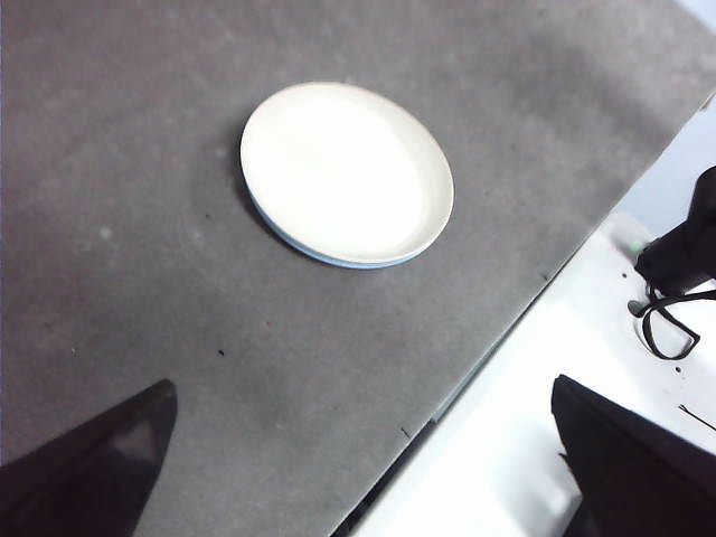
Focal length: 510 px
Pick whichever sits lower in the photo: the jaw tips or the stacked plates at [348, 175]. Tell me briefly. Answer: The jaw tips are lower in the photo.
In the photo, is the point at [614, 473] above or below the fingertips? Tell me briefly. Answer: The point at [614, 473] appears below the fingertips in the photo.
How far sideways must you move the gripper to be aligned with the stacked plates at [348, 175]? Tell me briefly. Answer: Approximately 1.9 cm to the left.
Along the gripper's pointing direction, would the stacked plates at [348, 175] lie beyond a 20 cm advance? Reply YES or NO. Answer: YES
